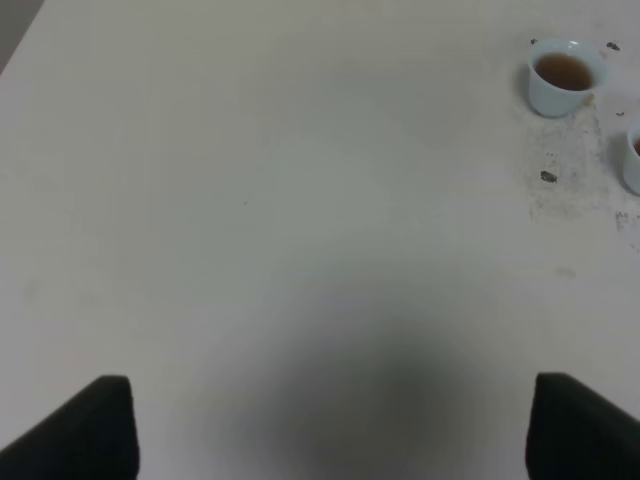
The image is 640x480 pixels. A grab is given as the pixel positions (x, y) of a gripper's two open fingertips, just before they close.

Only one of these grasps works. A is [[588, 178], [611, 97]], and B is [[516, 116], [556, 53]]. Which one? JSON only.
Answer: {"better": "B", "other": "slips"}

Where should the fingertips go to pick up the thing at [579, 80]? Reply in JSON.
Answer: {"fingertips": [[496, 72], [611, 118]]}

